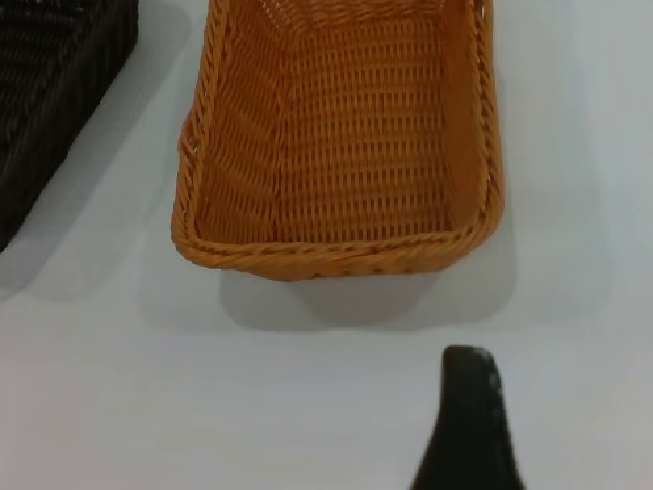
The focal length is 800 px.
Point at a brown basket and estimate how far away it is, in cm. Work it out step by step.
Location: (340, 143)
Edge pixels: (196, 97), (493, 80)
Apparent size = sqrt((493 - 196)^2 + (97 - 80)^2) = 297 px
Actual size: about 19.8 cm
Distance from the camera = focal length * actual size / apparent size = 800 * 19.8 / 297 = 53.3 cm
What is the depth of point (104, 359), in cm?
54.2
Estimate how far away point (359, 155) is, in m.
0.584
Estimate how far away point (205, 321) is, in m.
0.545
